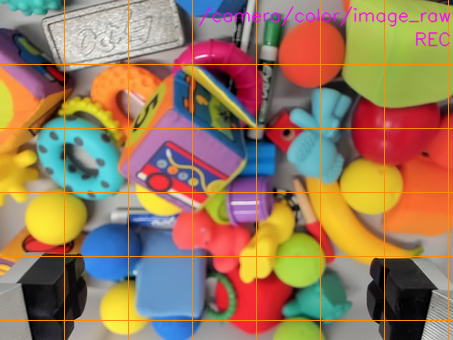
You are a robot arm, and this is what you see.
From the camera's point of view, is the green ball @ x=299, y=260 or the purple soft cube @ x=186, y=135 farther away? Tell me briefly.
The farther one is the green ball.
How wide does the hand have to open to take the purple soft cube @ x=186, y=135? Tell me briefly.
Looks like 0.102 m.
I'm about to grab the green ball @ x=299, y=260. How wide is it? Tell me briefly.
Best guess: 0.059 m.
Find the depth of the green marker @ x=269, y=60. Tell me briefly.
About 0.358 m.
